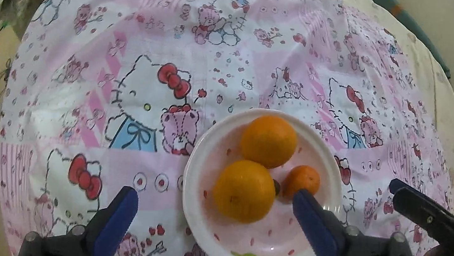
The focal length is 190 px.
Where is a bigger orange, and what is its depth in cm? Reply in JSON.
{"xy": [268, 142], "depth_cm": 18.8}
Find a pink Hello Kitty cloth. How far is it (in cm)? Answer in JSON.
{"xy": [166, 39], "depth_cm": 25.8}
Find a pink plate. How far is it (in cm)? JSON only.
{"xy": [270, 248], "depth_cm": 19.1}
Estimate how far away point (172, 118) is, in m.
0.219
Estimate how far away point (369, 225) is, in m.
0.212
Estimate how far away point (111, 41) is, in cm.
22.1
